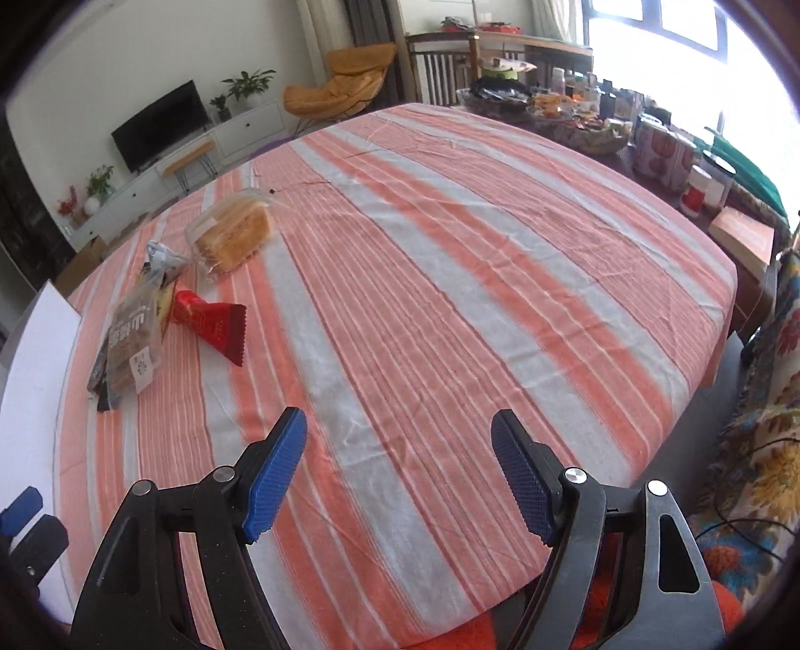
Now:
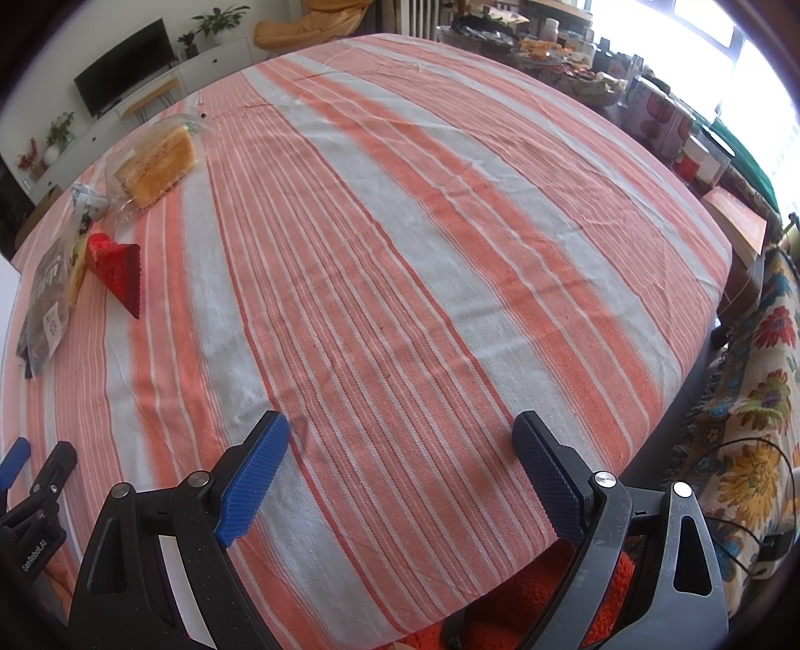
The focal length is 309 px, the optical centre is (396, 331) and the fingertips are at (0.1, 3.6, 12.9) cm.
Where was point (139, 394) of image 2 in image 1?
[245, 427]
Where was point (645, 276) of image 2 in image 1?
[652, 312]
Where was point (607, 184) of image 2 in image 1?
[618, 237]
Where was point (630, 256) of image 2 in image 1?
[638, 298]
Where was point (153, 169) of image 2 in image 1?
[236, 238]
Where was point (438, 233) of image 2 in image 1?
[490, 298]
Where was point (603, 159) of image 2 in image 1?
[614, 214]
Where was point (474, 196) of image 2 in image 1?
[513, 266]
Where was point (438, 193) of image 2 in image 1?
[486, 265]
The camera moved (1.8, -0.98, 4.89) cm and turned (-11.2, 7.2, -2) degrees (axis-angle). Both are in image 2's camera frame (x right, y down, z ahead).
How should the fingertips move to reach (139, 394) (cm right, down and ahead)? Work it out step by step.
Match in image 1: (245, 427)
Lens distortion: too large to triangulate
Estimated depth ≈ 12.1 cm
Right of the camera ≈ -13.9 cm
Down from the camera ≈ 3.4 cm
Offset = (right, down, depth) − fingertips = (-13.9, 3.4, 12.1) − (0.1, 3.6, 12.9) = (-14.0, -0.2, -0.8) cm
Is that point where the fingertips would close? no
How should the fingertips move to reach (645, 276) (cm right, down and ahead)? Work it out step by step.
Match in image 1: (652, 312)
Lens distortion: too large to triangulate
Estimated depth ≈ 14.2 cm
Right of the camera ≈ 15.4 cm
Down from the camera ≈ -3.4 cm
Offset = (right, down, depth) − fingertips = (15.4, -3.4, 14.2) − (0.1, 3.6, 12.9) = (15.3, -7.0, 1.3) cm
Is that point where the fingertips would close? no
